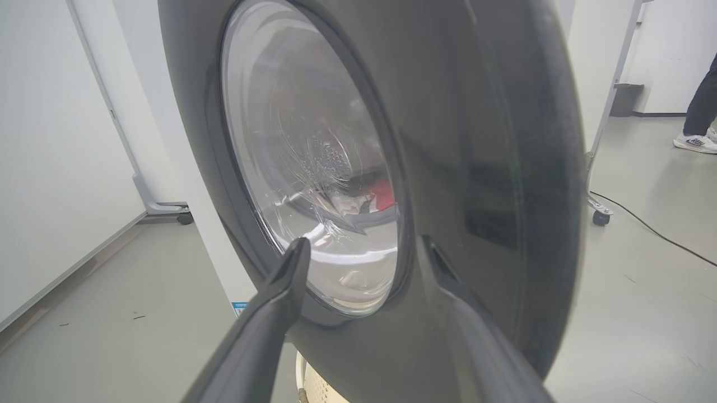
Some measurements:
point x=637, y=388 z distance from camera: 53.1 cm
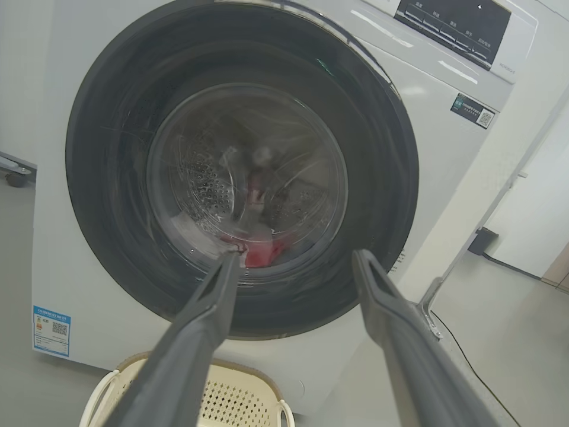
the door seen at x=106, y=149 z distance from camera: 34.7 cm
